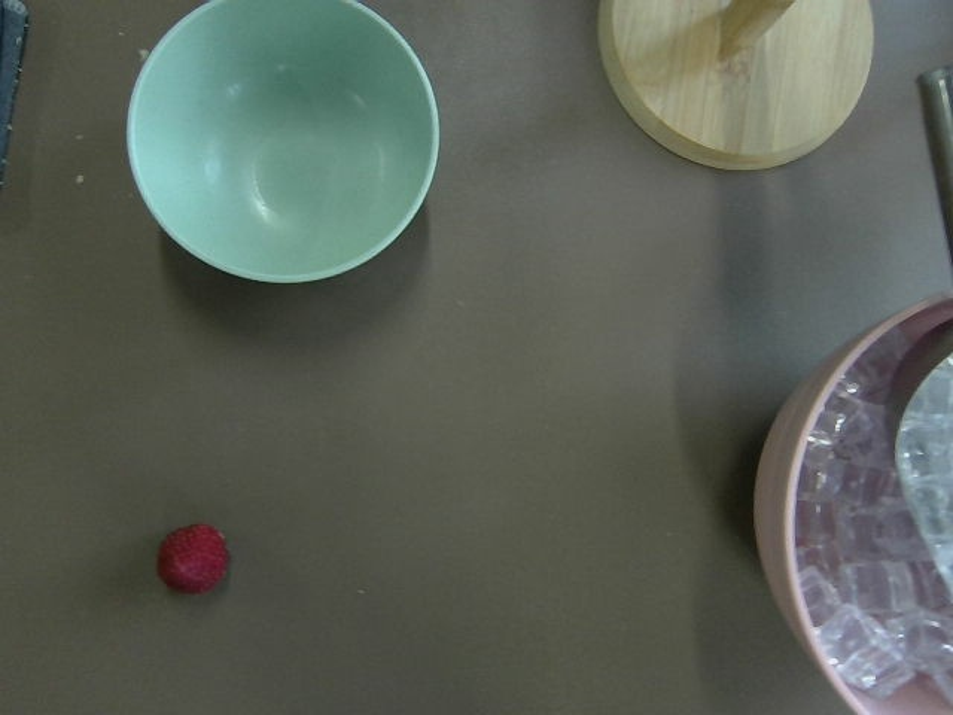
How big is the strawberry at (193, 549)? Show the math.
Actual size: about 3.1 cm
Opposite edges: (193, 525), (193, 593)
Size in the image = 593 - 525 = 68 px
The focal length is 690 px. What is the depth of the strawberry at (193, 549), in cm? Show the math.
Depth = focal length * actual size / size in the image = 690 * 3.1 / 68 = 31.5 cm
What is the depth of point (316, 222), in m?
0.348
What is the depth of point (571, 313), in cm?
36.3
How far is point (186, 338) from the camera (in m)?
0.349
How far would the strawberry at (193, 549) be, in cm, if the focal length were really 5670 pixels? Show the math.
Depth = focal length * actual size / size in the image = 5670 * 3.1 / 68 = 258.5 cm
